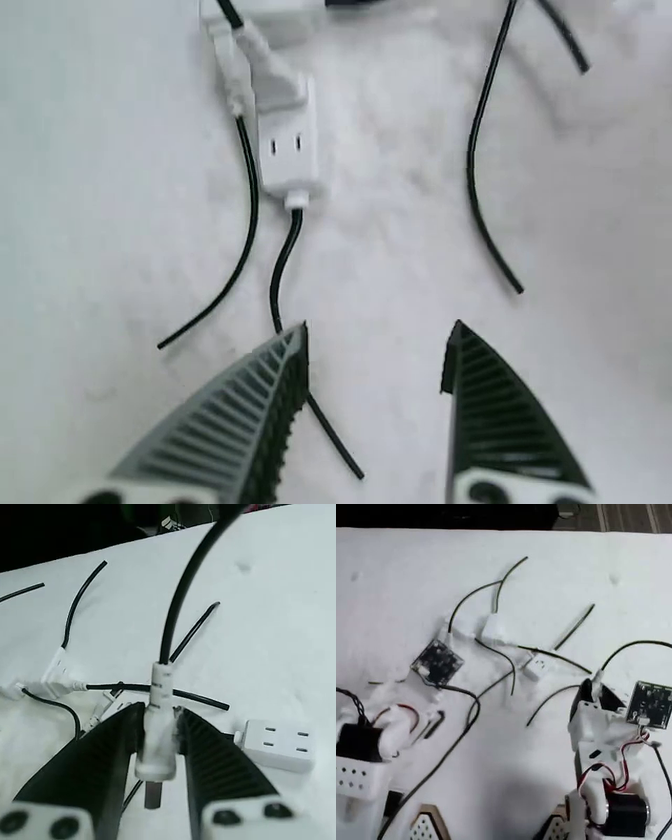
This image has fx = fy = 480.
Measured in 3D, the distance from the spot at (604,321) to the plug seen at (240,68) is 18.0 cm.
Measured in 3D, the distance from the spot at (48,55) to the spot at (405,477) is 26.1 cm.
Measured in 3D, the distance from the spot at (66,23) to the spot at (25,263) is 12.3 cm.
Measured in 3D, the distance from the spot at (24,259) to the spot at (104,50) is 11.4 cm.
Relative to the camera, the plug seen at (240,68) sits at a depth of 20.6 cm.
